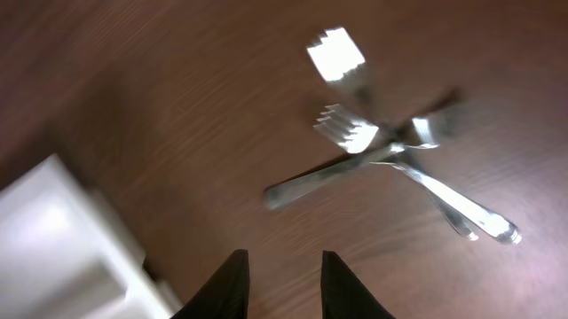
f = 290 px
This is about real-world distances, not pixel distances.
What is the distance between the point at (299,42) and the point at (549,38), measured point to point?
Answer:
19 centimeters
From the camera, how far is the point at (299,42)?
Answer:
23 centimeters
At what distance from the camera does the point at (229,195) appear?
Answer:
25 centimeters
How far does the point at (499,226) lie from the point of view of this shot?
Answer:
24 centimeters
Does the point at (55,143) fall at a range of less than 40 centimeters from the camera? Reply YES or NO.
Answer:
YES
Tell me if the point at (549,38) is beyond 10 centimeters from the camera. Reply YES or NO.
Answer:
YES
